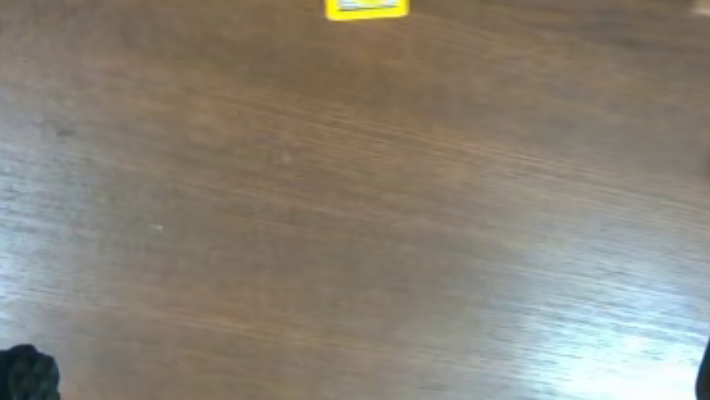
Question: Guess how far the surface at x=118, y=51 is from the lens.
Answer: 25.7 cm

Question: What is the Euclidean distance between the surface at x=118, y=51 and the surface at x=255, y=80?
Answer: 5.9 cm

Question: Estimate the distance between the camera and the surface at x=255, y=80.
Answer: 26.1 cm

Question: What's the distance between the surface at x=701, y=344 and the surface at x=405, y=112?
Answer: 19.2 cm

Question: What's the camera depth reading for the surface at x=701, y=344?
Answer: 30.8 cm

